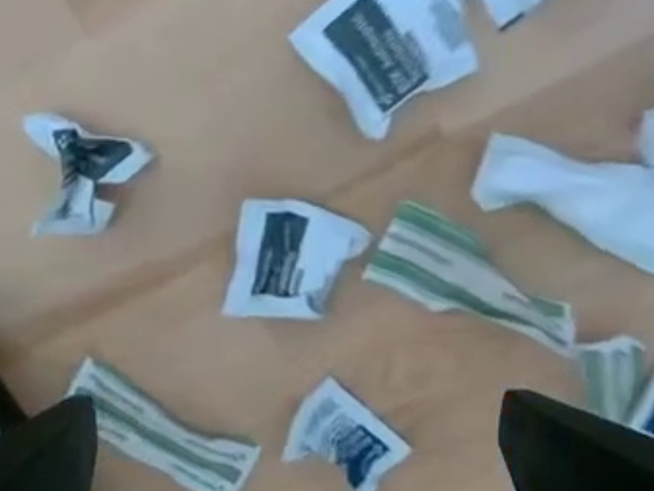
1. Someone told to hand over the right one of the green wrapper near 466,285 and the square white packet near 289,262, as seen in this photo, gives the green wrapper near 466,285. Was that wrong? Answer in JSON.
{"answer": "no"}
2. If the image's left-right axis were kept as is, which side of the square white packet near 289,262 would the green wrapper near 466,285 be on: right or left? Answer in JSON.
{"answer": "right"}
